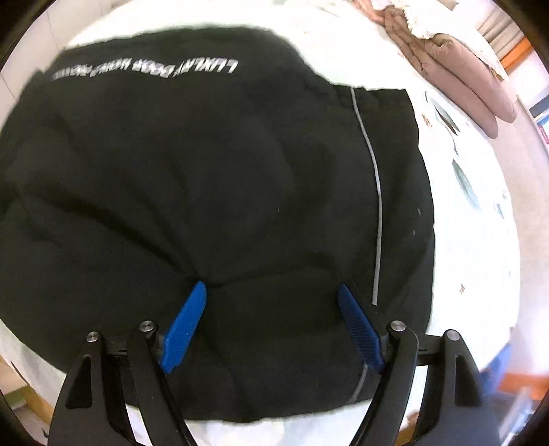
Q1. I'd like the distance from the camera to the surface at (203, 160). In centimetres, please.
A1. 12.1

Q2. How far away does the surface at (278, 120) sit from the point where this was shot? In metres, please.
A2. 0.143

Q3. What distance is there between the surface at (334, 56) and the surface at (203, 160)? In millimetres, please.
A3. 344

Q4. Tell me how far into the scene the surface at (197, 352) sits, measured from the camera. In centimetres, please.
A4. 9.9

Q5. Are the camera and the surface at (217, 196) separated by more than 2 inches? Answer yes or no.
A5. yes

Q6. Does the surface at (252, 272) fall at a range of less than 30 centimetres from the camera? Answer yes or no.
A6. yes

